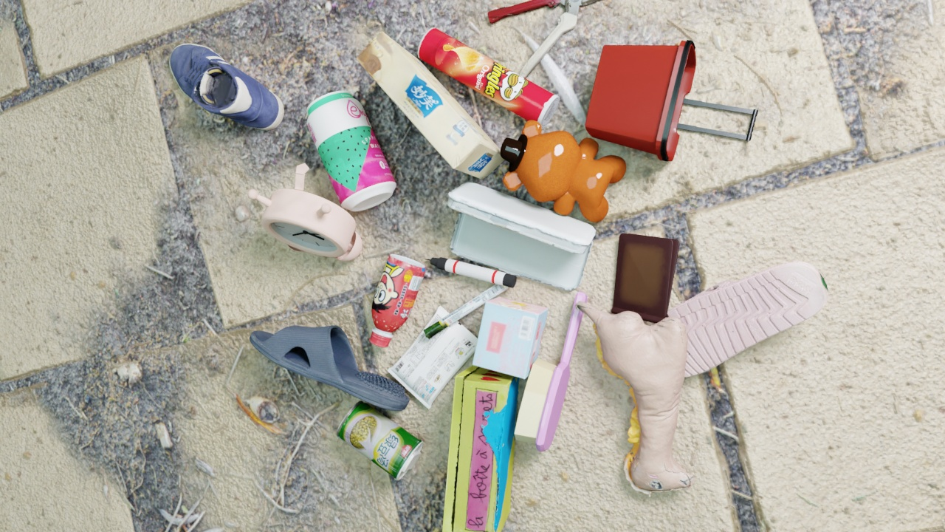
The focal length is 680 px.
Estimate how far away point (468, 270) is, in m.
0.995
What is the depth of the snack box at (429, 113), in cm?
94.7
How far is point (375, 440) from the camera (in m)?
0.999
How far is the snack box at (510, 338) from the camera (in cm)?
96.0
